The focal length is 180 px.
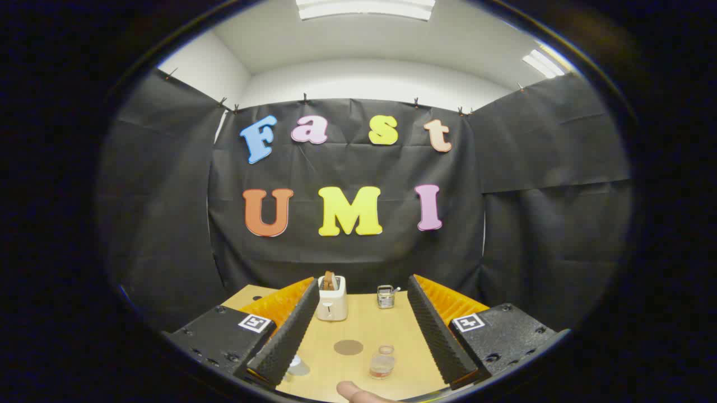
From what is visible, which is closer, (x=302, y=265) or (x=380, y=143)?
(x=302, y=265)

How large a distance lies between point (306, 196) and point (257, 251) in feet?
1.53

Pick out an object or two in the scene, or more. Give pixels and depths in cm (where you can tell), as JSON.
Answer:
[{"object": "wooden table", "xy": [364, 327], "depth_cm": 55.1}, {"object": "small metal basket", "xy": [385, 296], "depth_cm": 70.7}, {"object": "small clear bottle", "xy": [382, 362]}, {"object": "cream toaster", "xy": [331, 299], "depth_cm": 58.0}, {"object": "round brown coaster", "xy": [348, 347]}]

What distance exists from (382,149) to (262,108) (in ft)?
3.16

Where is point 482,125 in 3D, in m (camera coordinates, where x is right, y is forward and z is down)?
(0.864, 1.001, -0.697)

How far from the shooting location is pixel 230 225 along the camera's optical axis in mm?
898

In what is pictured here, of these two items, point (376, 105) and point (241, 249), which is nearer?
point (241, 249)

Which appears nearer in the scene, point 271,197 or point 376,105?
point 271,197

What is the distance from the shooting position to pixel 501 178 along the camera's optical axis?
2.943 feet

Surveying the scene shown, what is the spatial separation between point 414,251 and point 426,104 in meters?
1.23

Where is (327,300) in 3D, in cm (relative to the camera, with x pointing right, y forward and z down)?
(-13.1, 57.7, 38.4)

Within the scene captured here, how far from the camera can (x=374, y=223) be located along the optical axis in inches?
38.77

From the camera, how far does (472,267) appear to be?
1.01 meters

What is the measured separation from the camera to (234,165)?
0.95 meters

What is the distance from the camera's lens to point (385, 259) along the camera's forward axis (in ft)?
3.15

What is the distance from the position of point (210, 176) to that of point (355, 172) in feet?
3.31

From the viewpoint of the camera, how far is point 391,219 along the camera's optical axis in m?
0.99

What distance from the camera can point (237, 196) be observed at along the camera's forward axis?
929 mm
